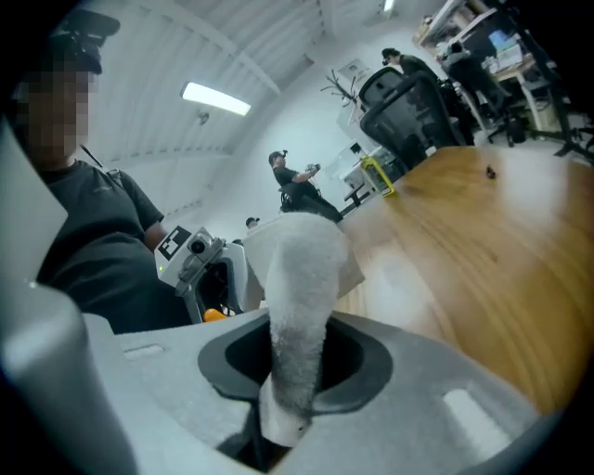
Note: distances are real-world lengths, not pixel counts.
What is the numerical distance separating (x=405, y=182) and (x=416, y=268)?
1.214ft

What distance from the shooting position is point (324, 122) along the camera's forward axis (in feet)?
6.701

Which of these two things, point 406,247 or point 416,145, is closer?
point 406,247

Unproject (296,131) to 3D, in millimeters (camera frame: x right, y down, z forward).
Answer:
(-16, -1957, 2231)

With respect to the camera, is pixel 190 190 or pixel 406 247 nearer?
pixel 406 247

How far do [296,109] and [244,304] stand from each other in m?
3.064

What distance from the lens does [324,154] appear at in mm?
2313

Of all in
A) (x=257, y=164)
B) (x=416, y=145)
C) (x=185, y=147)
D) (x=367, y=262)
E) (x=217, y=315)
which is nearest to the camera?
(x=217, y=315)

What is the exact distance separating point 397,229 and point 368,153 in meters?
1.662

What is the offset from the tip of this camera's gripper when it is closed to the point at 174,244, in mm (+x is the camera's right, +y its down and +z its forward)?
(-164, -43, 54)

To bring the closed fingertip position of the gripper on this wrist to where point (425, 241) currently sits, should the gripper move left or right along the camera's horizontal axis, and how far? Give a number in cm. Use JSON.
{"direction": "right", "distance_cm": 23.9}

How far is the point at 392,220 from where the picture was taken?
0.324 meters

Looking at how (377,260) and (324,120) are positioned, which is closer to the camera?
(377,260)

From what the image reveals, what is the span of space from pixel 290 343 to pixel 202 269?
14.6 cm

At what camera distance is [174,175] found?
6.525 ft

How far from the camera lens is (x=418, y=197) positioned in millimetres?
296

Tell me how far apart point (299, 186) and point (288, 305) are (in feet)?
3.942

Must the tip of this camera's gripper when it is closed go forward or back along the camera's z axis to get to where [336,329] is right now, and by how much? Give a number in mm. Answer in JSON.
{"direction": "back", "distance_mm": 35}

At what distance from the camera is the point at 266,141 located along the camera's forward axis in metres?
2.437

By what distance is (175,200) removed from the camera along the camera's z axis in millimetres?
2569

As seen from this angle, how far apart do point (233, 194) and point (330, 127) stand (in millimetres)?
2552

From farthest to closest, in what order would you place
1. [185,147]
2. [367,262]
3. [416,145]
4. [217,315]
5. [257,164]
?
[257,164] > [185,147] > [416,145] > [367,262] > [217,315]

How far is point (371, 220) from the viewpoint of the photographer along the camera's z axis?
40.3 cm

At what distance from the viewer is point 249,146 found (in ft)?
8.366

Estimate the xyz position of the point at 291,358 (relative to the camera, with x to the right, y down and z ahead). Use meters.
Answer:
(-0.003, 0.074, 0.070)

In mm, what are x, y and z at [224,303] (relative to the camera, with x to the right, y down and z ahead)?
(-102, 93, 172)

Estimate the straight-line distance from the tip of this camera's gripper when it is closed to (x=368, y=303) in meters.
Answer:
0.176
